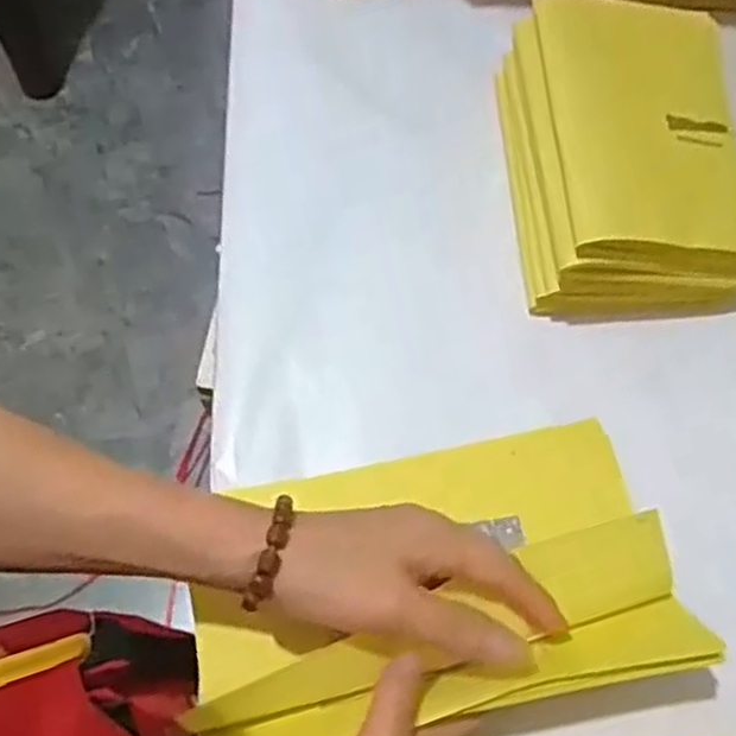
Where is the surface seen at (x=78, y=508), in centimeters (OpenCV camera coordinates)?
(-11.0, 5.4, 33.9)

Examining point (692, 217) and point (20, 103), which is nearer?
point (692, 217)

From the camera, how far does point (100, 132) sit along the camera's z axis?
166.4cm

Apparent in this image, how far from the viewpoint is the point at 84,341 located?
1467mm

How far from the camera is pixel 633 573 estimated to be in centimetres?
40.0

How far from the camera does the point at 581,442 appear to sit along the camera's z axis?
18.97 inches

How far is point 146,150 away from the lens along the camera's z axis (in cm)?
162.8

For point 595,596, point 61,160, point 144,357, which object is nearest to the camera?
point 595,596

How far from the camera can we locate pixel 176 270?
154.0cm

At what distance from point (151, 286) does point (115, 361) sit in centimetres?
14.9

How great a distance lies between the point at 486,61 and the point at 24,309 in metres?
1.114

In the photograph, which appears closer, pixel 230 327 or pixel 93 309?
pixel 230 327

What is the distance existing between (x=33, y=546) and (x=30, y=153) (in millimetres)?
1452

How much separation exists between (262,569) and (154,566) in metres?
0.044

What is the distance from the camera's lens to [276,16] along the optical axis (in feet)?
1.940

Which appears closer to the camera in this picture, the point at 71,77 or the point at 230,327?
the point at 230,327

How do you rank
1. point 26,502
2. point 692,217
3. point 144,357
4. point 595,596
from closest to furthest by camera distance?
point 26,502, point 595,596, point 692,217, point 144,357

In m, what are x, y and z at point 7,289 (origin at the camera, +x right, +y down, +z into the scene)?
(-0.622, -0.136, 1.556)

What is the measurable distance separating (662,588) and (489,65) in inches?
13.43

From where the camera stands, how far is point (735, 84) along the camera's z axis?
1.935 ft

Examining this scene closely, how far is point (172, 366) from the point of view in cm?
143.9

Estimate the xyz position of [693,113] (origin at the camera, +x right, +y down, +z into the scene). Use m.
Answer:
(0.180, -0.141, 0.497)
